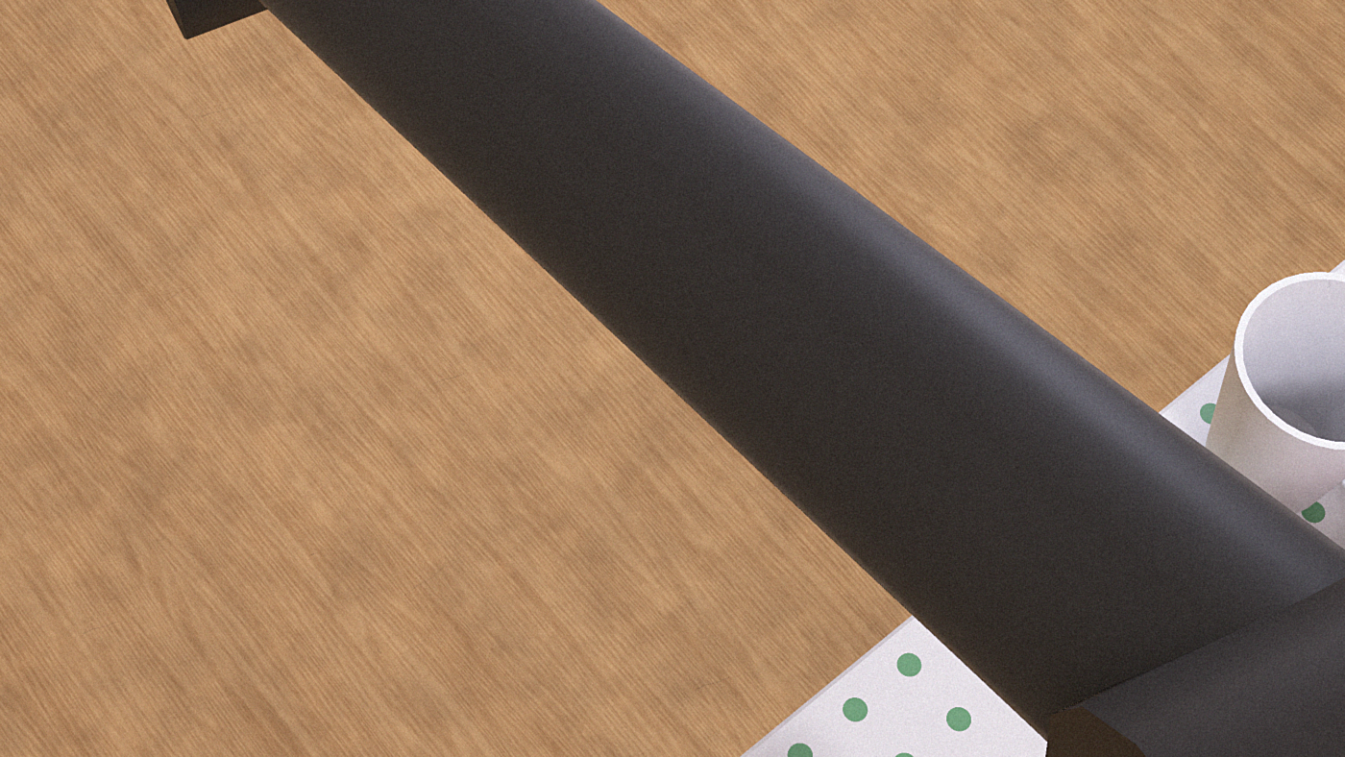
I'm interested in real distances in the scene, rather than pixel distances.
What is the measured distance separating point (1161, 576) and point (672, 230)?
0.133 m

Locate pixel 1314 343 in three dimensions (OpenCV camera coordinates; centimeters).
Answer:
(26.2, -1.4, 83.5)

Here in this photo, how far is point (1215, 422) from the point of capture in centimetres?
83.8

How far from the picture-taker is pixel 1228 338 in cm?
191.3

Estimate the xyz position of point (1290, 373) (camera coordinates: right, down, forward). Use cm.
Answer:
(25.8, -0.2, 85.5)

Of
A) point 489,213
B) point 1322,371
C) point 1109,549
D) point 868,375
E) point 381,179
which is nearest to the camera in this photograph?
point 1109,549

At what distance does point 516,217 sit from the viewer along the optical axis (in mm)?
454

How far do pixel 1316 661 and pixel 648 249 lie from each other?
0.551 feet

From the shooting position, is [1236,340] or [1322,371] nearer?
[1236,340]

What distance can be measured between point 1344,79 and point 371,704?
1.130m

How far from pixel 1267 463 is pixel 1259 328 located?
5.5 cm

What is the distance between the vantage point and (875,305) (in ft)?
1.231

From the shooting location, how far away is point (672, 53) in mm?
2049

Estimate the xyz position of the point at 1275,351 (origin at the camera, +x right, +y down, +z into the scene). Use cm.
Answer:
(24.8, -1.1, 84.1)

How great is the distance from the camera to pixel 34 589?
1799 mm

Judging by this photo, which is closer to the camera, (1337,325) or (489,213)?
(489,213)

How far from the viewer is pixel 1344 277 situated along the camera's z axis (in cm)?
80.0

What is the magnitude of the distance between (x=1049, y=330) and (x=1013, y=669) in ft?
5.274

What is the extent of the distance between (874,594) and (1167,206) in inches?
19.58

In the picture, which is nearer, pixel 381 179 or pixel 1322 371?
pixel 1322 371

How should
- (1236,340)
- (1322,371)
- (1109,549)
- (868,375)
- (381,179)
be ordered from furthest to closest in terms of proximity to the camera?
(381,179) → (1322,371) → (1236,340) → (868,375) → (1109,549)

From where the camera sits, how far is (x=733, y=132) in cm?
42.5

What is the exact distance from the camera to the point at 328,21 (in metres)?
0.515
